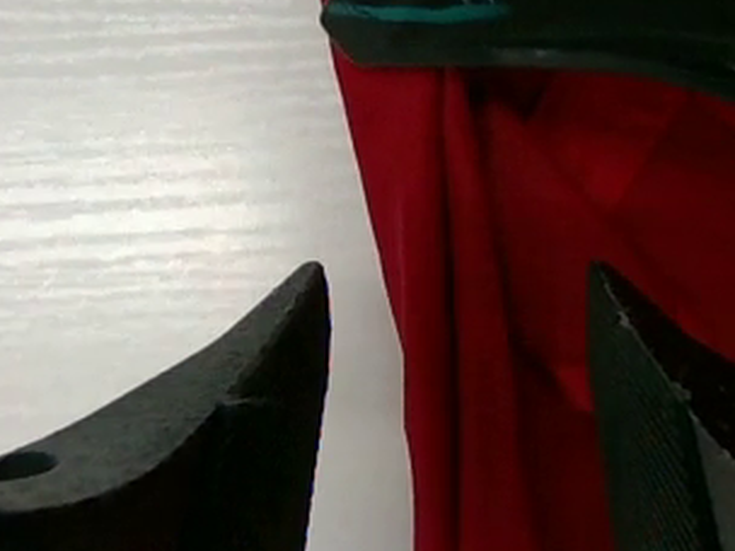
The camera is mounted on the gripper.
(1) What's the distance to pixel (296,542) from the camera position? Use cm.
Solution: about 12.4 centimetres
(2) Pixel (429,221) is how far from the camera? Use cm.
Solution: about 18.3 centimetres
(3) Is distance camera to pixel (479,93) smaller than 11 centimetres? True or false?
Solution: false
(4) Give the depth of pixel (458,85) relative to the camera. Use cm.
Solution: about 17.7 centimetres
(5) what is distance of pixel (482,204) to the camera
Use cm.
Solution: about 18.4 centimetres
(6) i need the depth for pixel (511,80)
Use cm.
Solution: about 17.9 centimetres
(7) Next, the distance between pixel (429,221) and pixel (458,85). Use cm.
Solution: about 2.7 centimetres
